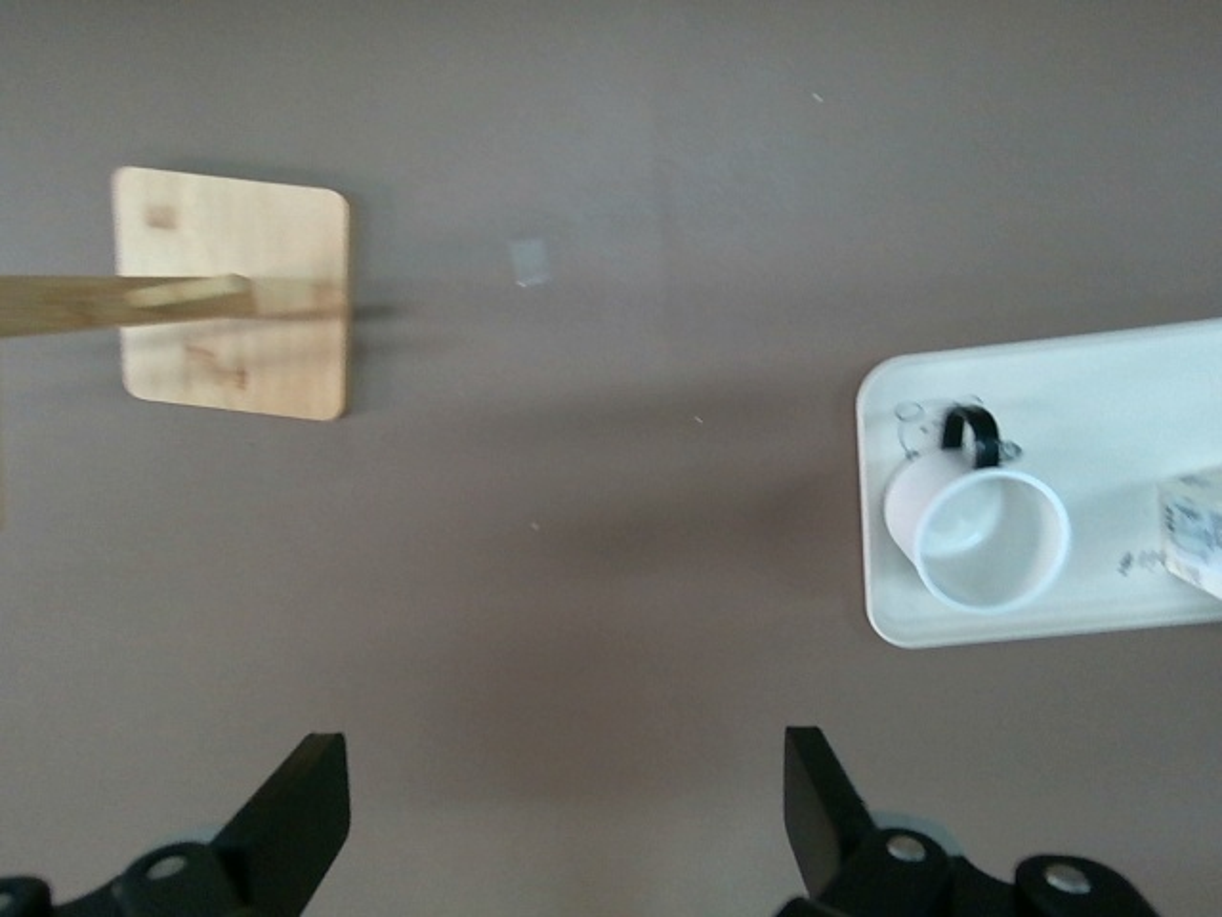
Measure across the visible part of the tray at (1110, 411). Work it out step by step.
Real size ≈ 22.9 cm
Edges: (861, 502), (1184, 473)
Apparent size = √((1184 − 861)² + (502 − 473)²) = 324 px
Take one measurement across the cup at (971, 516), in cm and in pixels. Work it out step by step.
Real size ≈ 12.3 cm
Edges: (920, 455), (1038, 596)
Apparent size = √((1038 − 920)² + (596 − 455)²) = 184 px
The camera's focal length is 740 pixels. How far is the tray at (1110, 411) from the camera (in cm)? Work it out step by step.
Depth = focal length × real size / apparent size = 740 × 22.9 / 324 = 52.3 cm
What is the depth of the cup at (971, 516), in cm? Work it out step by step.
Depth = focal length × real size / apparent size = 740 × 12.3 / 184 = 49.5 cm
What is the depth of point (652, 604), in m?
0.57
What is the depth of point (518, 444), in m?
0.54
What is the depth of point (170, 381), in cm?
53.6
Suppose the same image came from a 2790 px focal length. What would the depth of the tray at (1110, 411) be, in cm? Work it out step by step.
Depth = focal length × real size / apparent size = 2790 × 22.9 / 324 = 197.2 cm
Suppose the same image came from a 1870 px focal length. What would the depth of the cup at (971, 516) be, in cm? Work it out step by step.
Depth = focal length × real size / apparent size = 1870 × 12.3 / 184 = 125.0 cm
